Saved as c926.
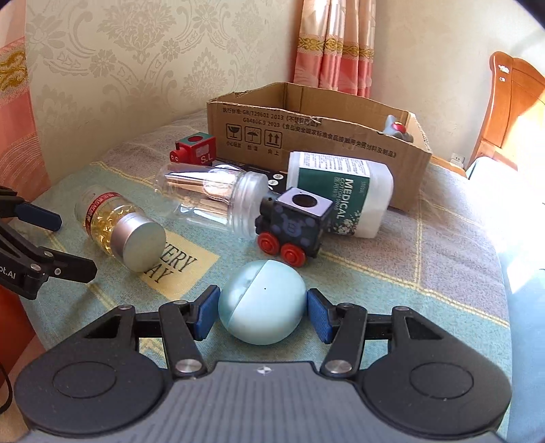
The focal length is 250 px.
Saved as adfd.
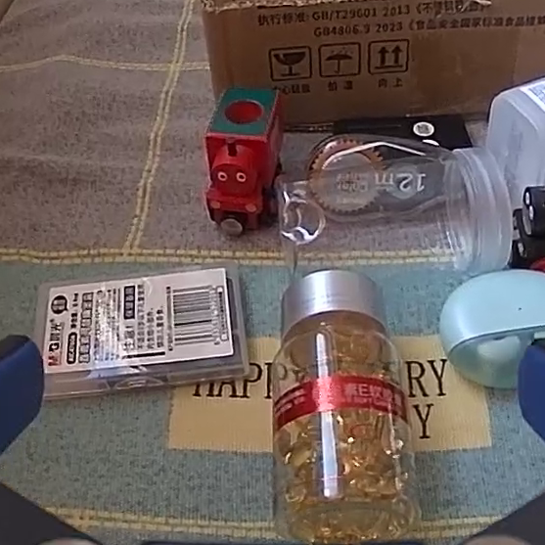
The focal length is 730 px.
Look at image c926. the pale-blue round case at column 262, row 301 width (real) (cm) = 4.4
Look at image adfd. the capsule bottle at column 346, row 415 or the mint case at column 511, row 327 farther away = mint case
